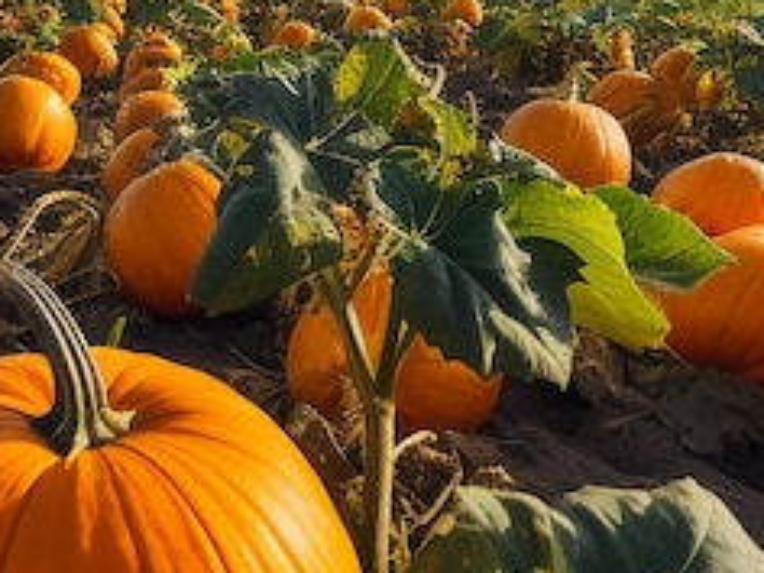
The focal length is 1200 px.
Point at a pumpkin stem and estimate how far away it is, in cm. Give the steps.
Location: (69, 367)
Edges: (14, 260), (101, 448)
Apparent span = √((101 − 14)² + (448 − 260)²) = 207 px
Physical span ≈ 11.3 cm
Distance = focal length × physical span ÷ apparent span = 1200 × 11.3 ÷ 207 = 65.5 cm
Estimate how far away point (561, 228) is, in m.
0.653
